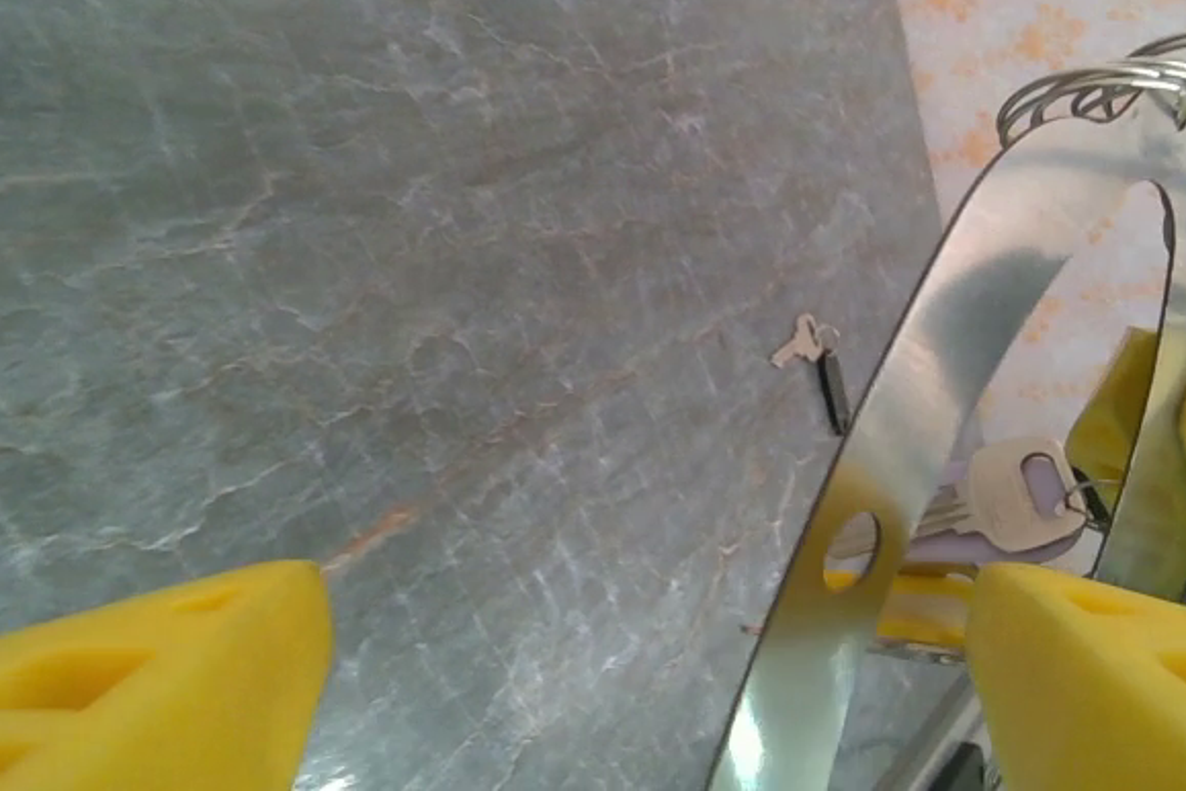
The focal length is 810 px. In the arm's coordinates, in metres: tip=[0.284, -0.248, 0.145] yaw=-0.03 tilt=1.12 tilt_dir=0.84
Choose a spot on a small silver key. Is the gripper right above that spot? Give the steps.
Small silver key: pixel (803, 345)
Where the gripper would land: (647, 599)
Offset right in the picture ~ 0.297 m
Offset up in the picture ~ 0.111 m
Picture right, in the arm's axes = (cos(yaw), sin(yaw)) = (cos(-0.03), sin(-0.03)) = (1.000, -0.030)
Picture up, in the arm's axes = (-sin(yaw), cos(yaw)) = (0.030, 1.000)
Move = offset right * picture right + offset up * picture up = 0.297 * (1.000, -0.030) + 0.111 * (0.030, 1.000) = (0.300, 0.102) m
New position = tip + move = (0.284, -0.248) + (0.300, 0.102) = (0.584, -0.146) m
Distance to move = sqrt(0.300**2 + 0.102**2) = 0.317 m
Lined up (within 0.02 m)? 0.317 >= 0.02, so no
